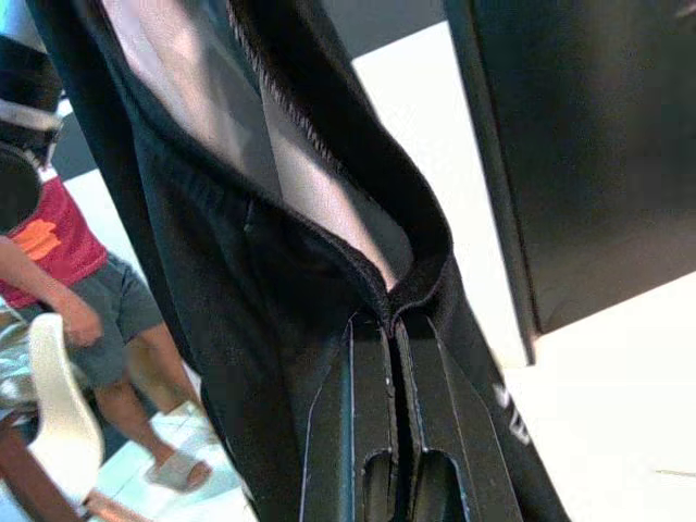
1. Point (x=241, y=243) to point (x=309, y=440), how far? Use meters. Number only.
0.060
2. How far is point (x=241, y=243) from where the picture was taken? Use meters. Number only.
0.113
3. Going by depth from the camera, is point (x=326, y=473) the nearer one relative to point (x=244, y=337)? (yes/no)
Yes
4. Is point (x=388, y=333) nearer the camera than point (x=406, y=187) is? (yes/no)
Yes
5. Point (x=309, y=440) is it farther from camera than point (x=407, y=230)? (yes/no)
No
